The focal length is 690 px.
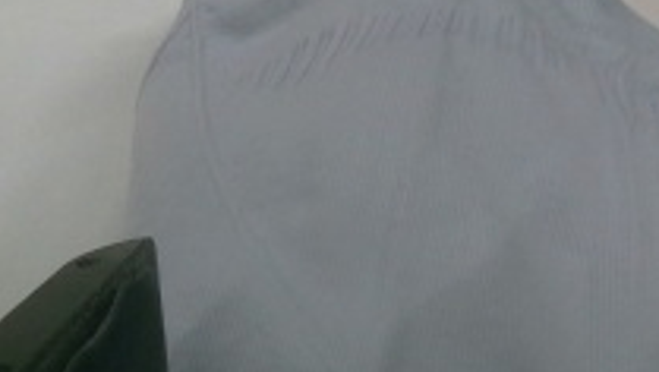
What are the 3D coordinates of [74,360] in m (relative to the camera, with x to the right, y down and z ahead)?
(-0.026, 0.018, 0.071)

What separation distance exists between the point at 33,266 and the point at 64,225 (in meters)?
0.015

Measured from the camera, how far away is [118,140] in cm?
22.7

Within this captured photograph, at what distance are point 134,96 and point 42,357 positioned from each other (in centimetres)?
18.0

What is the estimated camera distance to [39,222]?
0.676ft

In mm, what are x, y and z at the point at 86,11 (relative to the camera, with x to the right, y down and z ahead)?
(-87, -63, 256)

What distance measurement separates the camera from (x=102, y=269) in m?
0.086

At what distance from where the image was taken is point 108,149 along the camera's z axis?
0.225m

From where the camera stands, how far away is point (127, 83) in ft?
0.788

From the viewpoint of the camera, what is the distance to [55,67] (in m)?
0.239

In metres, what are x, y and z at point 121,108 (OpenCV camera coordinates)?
(-0.069, -0.025, 0.234)

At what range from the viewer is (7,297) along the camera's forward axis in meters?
0.192

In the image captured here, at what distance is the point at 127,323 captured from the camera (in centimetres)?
8.4

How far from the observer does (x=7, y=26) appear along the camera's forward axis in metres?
0.245
